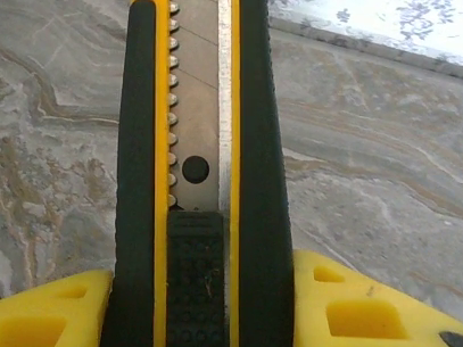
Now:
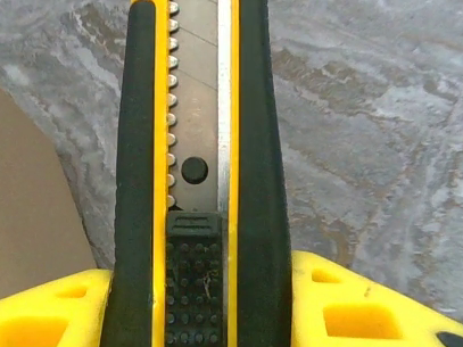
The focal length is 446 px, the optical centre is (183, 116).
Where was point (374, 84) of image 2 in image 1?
out of view
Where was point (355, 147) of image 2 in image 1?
out of view
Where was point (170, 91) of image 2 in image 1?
moved
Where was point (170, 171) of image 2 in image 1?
moved
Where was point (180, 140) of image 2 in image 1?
moved
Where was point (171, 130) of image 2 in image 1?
moved
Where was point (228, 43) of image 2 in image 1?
moved
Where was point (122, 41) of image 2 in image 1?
[33, 207]
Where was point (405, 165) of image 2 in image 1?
out of view
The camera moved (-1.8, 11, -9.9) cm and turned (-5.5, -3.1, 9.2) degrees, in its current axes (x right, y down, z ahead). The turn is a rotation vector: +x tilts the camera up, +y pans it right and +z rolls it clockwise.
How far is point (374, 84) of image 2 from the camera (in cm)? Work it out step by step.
Same point in image 1: out of view, so can't triangulate
Estimated depth ≈ 34.2 cm
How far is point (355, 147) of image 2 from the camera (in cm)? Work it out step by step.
Same point in image 1: out of view, so can't triangulate
Estimated depth ≈ 31.9 cm
